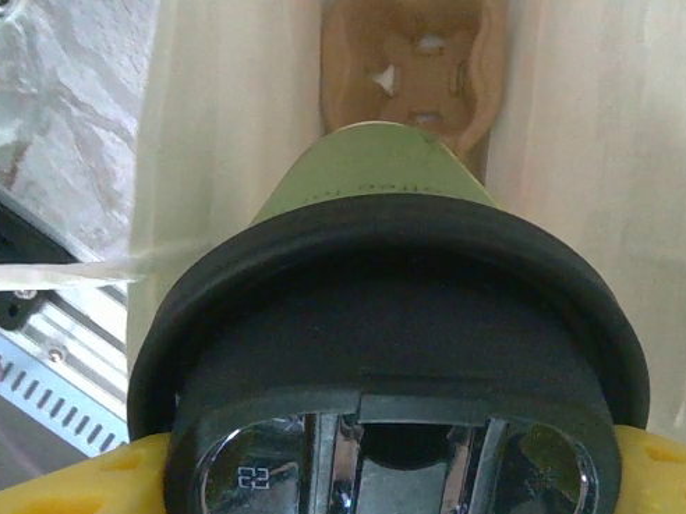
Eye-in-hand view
Estimate the camera's range to point (181,495). (Unit: millimetres) Just the number.
77
Tell me the distance between the camera and point (446,400). (Unit: millimetres) Just the number.
64
Tell me: point (112,343) or the takeout coffee located at (391,326), which is nearer the camera?
takeout coffee located at (391,326)
Is the camera more than 800 mm away from point (95,2)?
No.
Give me the difference in range between point (106,91) and point (162,340), the first being farther. (Unit: millimetres) Just the number.
293
depth of point (81,492)
(Unit: millimetres) Just the number.
74
